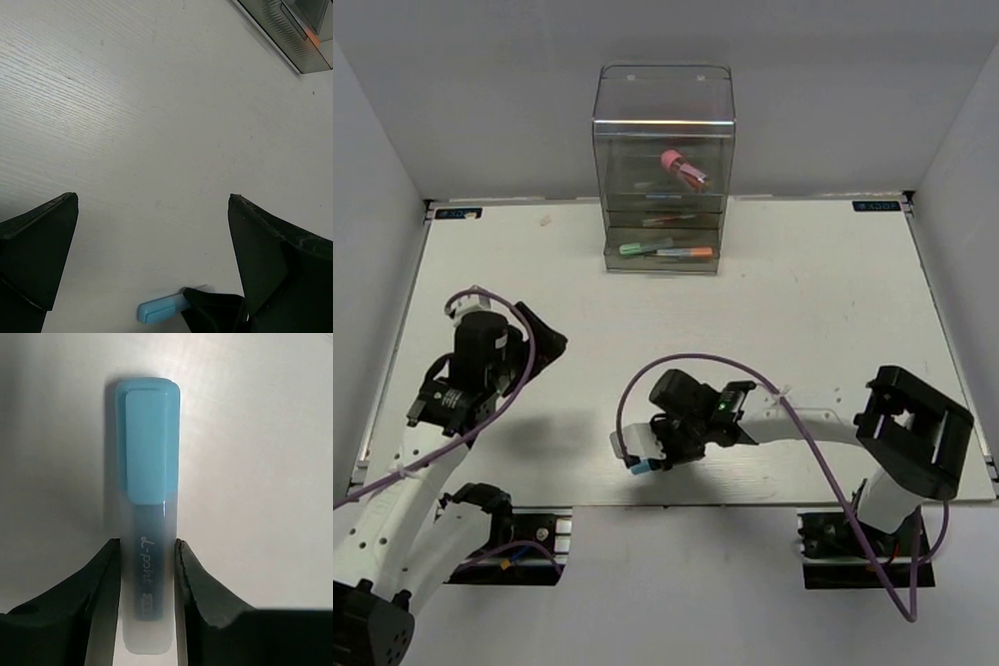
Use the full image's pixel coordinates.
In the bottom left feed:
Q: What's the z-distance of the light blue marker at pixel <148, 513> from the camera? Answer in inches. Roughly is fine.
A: 5 in.
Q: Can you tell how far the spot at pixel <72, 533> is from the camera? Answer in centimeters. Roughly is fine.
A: 15 cm.
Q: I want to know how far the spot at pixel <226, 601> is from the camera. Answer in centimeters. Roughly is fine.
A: 8 cm.
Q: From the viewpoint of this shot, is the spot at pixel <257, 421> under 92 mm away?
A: No.
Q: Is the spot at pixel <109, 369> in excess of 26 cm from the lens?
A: No.
